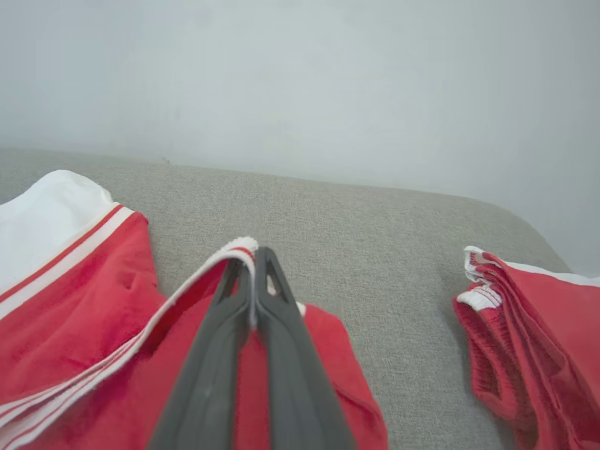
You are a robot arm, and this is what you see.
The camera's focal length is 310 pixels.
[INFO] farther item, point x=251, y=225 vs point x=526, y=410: Point x=251, y=225.
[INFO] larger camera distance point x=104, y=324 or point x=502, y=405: Point x=502, y=405.
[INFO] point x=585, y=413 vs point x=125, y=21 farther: Point x=125, y=21.
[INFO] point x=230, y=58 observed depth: 450 millimetres.
